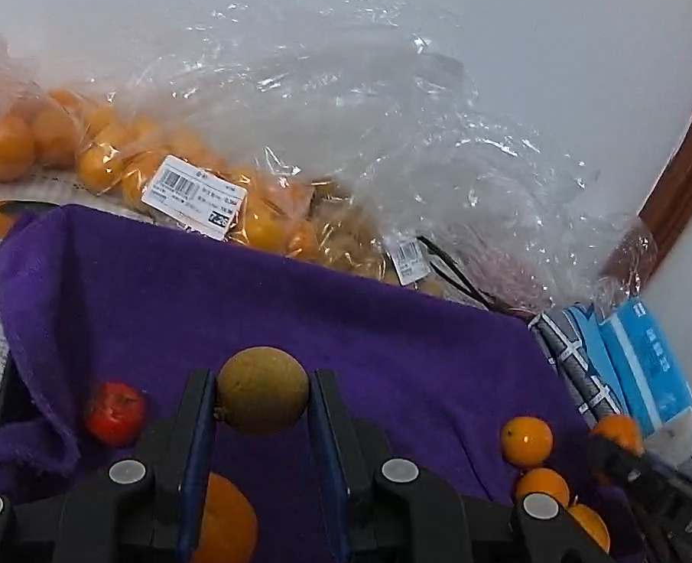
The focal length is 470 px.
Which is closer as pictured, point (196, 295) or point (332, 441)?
point (332, 441)

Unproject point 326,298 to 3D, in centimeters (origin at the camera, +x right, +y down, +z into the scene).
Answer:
(-1.1, 1.0, 26.2)

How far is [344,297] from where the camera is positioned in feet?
0.88

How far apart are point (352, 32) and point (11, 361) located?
0.33 metres

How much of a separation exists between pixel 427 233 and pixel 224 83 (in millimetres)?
192

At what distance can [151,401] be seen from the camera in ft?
0.58

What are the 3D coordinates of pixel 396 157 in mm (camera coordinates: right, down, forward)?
(43, -98, 369)

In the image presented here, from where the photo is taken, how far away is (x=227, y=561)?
120mm

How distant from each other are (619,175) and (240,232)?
53.7cm

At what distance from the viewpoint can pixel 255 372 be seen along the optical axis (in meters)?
0.11

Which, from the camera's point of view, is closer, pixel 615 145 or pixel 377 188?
pixel 377 188

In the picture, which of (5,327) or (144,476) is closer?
(144,476)

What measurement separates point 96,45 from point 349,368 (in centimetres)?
28.4

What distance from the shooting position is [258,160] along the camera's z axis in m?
0.31

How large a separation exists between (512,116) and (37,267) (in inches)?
17.55

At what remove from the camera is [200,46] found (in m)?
0.29

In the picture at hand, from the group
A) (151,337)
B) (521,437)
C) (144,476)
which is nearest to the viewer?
(144,476)

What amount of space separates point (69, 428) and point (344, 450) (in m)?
0.10

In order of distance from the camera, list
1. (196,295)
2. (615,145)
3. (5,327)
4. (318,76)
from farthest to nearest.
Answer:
(615,145) > (318,76) > (196,295) > (5,327)

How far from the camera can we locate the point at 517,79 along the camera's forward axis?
1.372 feet

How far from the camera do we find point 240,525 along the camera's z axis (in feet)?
0.42

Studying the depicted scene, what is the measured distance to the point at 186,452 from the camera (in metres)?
0.08

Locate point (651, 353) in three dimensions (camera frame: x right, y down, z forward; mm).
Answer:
(297, 70, 377)
